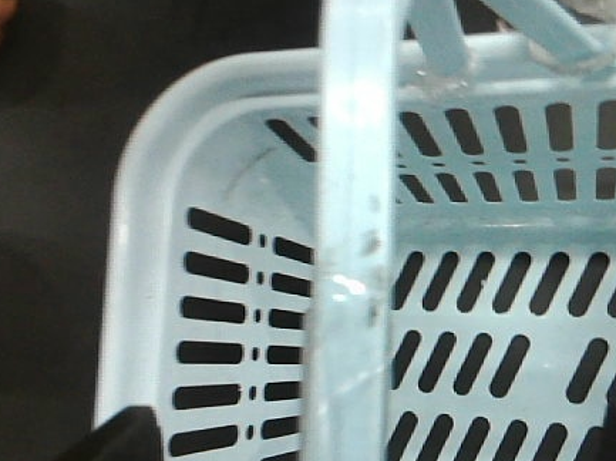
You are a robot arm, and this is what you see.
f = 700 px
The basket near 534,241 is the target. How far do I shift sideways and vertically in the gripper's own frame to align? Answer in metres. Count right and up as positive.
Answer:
[+0.079, -0.042]
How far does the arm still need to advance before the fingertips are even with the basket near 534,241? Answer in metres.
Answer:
0.229
